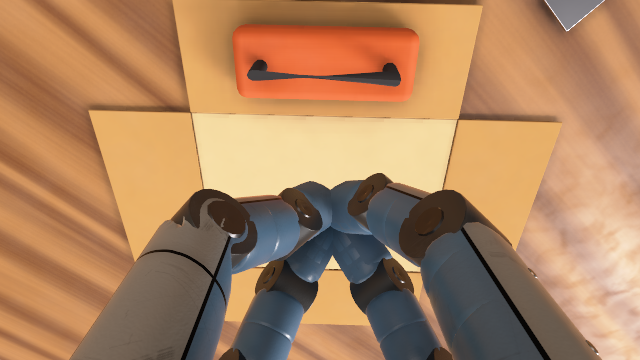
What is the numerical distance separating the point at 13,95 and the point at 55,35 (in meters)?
0.070

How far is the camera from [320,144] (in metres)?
0.319

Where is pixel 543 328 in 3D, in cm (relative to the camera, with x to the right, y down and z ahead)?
(3.0, 2.0, 4.9)

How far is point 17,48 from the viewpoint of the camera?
11.29 inches

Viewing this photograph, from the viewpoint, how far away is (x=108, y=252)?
39.0 centimetres

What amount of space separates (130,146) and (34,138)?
86 millimetres

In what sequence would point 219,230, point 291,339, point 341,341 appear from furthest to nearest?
point 341,341, point 291,339, point 219,230

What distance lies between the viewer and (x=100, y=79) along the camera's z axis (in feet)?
0.976

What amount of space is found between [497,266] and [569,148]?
32.0 centimetres

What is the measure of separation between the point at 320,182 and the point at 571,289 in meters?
0.302

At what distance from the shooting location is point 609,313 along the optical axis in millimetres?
419

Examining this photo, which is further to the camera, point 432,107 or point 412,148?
point 412,148

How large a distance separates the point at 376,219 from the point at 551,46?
0.262m

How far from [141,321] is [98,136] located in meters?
0.317

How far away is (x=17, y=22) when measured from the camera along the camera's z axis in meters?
0.277

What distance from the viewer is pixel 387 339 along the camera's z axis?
0.115m

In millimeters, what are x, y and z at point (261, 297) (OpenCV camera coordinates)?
(-19, 38, 122)

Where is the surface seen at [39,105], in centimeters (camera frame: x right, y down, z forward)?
(-23.4, -6.2, 31.0)

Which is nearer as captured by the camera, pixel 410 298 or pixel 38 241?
pixel 410 298

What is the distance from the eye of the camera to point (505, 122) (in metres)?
0.303

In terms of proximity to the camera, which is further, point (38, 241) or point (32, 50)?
point (38, 241)

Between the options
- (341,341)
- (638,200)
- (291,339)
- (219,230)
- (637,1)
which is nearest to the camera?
(219,230)

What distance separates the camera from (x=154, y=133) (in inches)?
12.42
